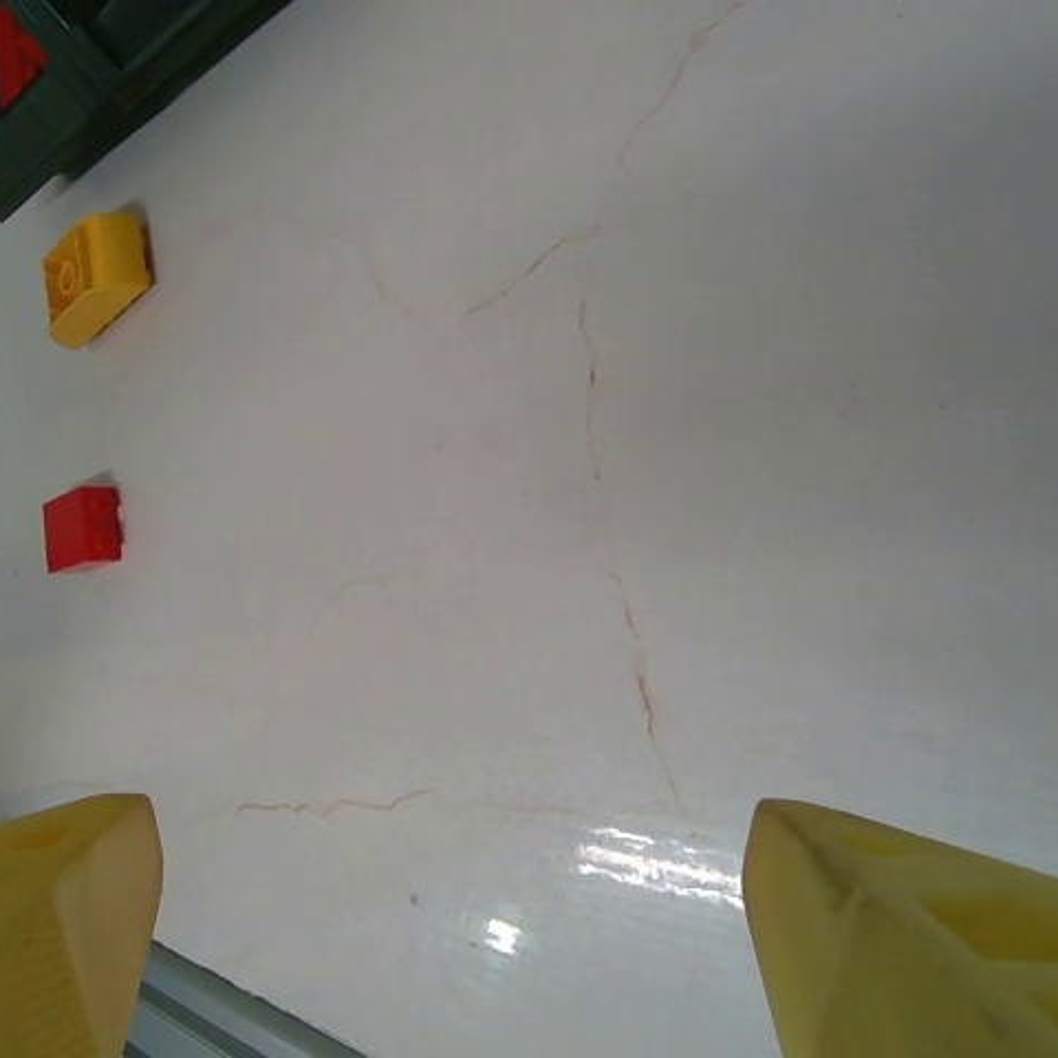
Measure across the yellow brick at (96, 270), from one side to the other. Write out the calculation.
Physical size: about 4.4 cm
Opposite edges: (89, 216), (105, 327)
Apparent size = sqrt((105 - 89)^2 + (327 - 216)^2) = 112 px
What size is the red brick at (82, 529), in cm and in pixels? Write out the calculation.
Physical size: about 3.5 cm
Opposite edges: (77, 485), (87, 568)
Apparent size = sqrt((87 - 77)^2 + (568 - 485)^2) = 84 px
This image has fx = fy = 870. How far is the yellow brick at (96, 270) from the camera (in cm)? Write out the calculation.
Depth = focal length * physical size / apparent size = 870 * 4.4 / 112 = 34.2 cm
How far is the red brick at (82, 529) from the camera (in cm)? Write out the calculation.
Depth = focal length * physical size / apparent size = 870 * 3.5 / 84 = 36.2 cm
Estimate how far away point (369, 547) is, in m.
0.259
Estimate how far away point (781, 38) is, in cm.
17.3
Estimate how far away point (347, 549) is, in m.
0.265
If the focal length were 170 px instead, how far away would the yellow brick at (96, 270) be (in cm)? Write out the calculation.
Depth = focal length * physical size / apparent size = 170 * 4.4 / 112 = 6.7 cm
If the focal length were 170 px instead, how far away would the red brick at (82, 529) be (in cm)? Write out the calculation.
Depth = focal length * physical size / apparent size = 170 * 3.5 / 84 = 7.1 cm
